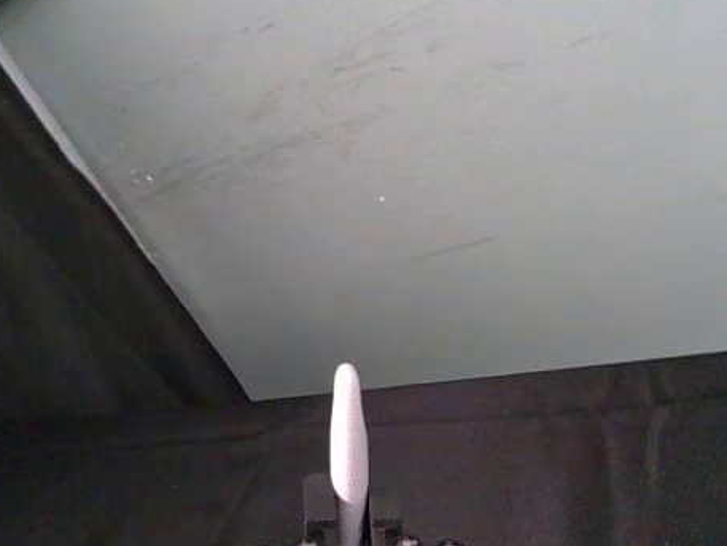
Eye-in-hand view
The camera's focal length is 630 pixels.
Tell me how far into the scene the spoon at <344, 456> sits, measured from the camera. 15.2 cm
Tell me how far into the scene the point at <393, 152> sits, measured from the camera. 72.9 cm
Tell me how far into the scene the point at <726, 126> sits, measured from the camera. 60.4 cm
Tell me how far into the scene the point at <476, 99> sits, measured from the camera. 66.3 cm
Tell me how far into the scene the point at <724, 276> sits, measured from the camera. 69.2 cm
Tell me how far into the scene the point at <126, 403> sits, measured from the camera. 98.9 cm
